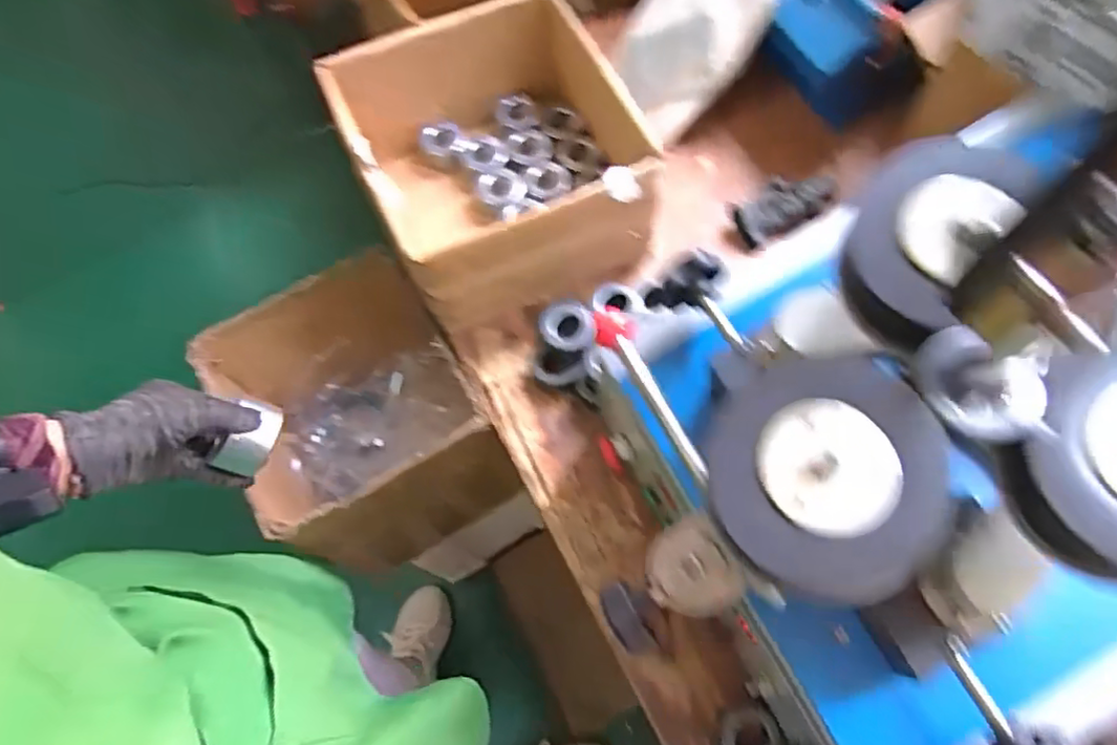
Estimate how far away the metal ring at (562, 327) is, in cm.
78.7
